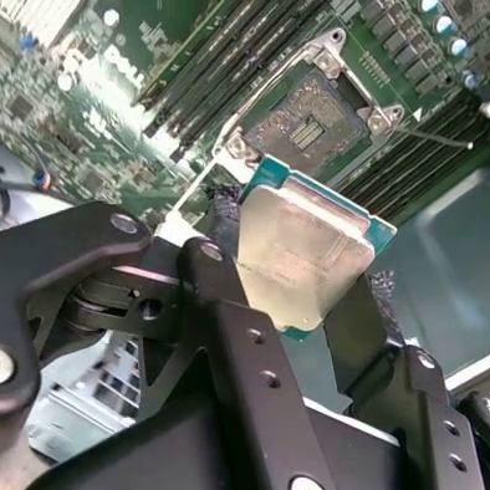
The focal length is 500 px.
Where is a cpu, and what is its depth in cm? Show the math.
Position in the image: (300, 243)
Endpoints: (239, 219), (350, 286)
Span in the image = √((350 - 239)² + (286 - 219)²) = 130 px
Real span ≈ 4.0 cm
Depth = focal length × real span / span in the image = 500 × 4.0 / 130 = 15.4 cm
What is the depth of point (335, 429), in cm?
8.7
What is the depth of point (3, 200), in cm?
31.6
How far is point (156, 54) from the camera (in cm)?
27.7
